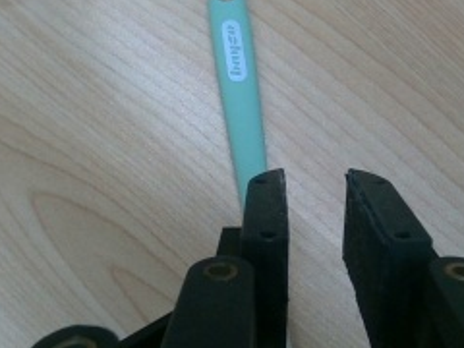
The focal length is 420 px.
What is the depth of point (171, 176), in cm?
15.4
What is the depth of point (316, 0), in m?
0.17
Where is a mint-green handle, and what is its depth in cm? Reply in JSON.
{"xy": [231, 28], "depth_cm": 15.8}
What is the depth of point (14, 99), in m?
0.15
